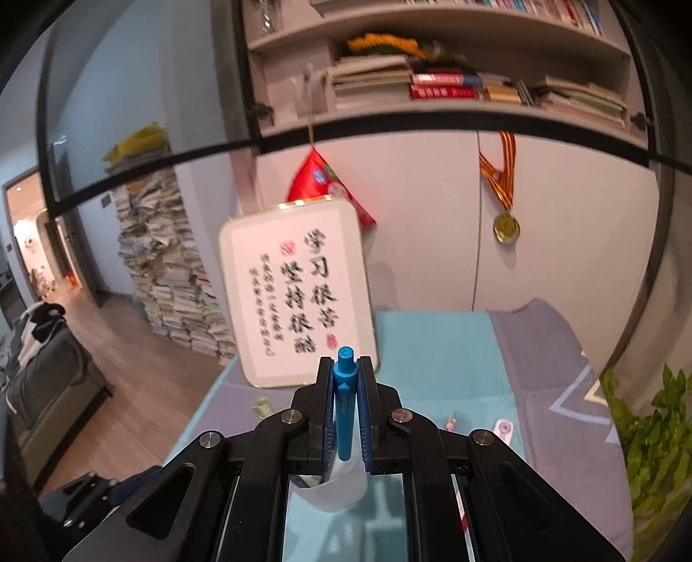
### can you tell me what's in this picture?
a black gripper is holding a blue pen over a white cup on a teal and grey covered table, with a framed sign of chinese writing, shelves of books and a hanging medal behind it.

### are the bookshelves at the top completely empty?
no, there are books and other things on them.

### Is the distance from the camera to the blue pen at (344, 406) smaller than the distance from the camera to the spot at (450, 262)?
yes

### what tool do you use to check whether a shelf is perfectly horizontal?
a spirit level

